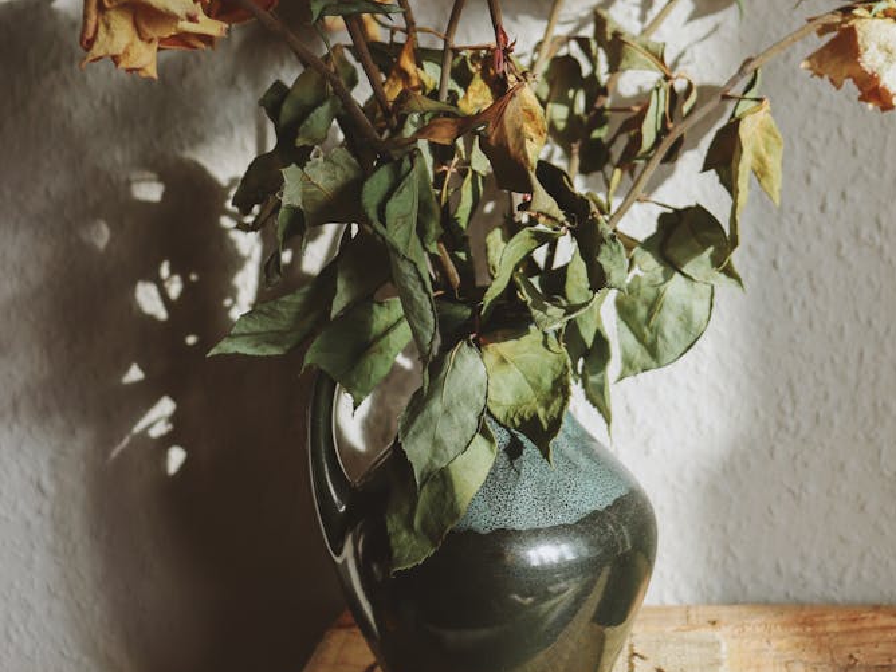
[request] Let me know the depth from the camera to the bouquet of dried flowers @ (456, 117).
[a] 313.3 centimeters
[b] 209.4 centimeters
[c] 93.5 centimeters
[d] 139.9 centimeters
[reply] [c] 93.5 centimeters
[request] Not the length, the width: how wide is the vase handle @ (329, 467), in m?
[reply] 0.017 meters
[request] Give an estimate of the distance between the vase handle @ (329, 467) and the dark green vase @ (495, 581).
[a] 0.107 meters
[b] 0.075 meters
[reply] [a] 0.107 meters
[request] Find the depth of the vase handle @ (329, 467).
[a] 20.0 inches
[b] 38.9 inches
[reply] [b] 38.9 inches
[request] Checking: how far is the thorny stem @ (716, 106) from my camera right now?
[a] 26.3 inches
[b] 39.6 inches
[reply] [b] 39.6 inches
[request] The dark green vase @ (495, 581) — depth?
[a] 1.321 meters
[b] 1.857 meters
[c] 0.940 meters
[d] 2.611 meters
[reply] [c] 0.940 meters
